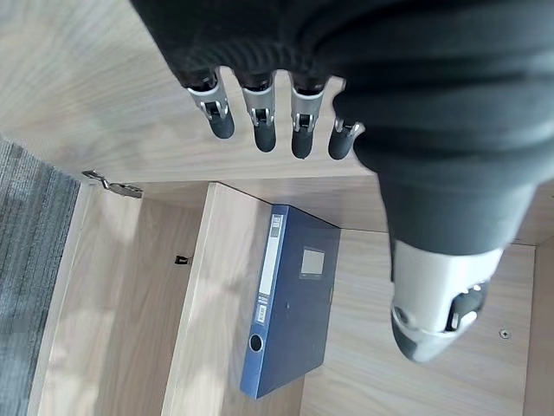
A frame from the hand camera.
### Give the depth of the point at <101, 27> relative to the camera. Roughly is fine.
around 18 centimetres

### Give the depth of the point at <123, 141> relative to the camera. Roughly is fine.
around 33 centimetres

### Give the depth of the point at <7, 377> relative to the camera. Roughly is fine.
around 52 centimetres

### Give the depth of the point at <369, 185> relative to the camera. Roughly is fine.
around 26 centimetres

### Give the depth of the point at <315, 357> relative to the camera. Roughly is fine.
around 54 centimetres

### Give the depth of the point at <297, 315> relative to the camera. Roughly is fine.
around 47 centimetres

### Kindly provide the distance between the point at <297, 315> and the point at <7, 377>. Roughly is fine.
around 58 centimetres

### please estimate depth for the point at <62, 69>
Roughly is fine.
around 24 centimetres

